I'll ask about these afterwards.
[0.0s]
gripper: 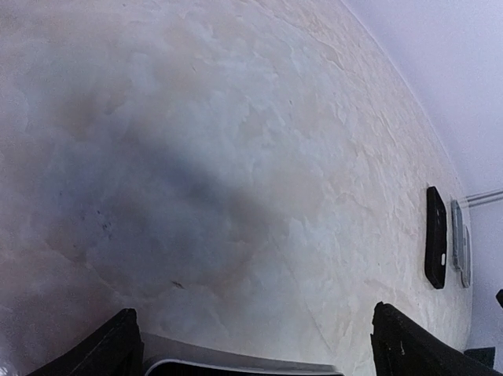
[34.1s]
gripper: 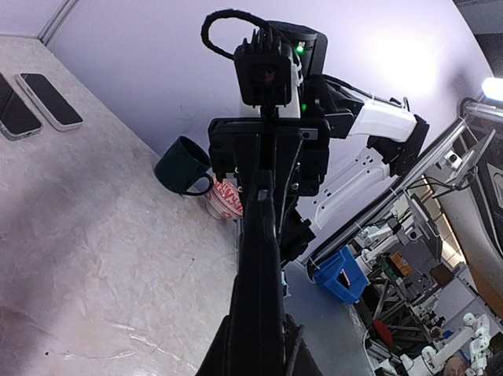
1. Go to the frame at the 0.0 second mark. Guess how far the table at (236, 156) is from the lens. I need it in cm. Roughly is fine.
15
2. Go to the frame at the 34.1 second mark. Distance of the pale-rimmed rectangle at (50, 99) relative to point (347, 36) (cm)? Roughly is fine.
66
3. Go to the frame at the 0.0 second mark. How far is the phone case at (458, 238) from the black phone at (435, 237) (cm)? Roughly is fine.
23
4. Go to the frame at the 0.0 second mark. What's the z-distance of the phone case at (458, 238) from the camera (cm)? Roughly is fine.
47
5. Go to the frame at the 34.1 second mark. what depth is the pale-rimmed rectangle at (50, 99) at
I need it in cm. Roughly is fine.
37
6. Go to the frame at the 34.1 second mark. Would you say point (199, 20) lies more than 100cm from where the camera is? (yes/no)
no
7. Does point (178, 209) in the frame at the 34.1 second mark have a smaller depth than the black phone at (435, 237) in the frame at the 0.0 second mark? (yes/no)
no
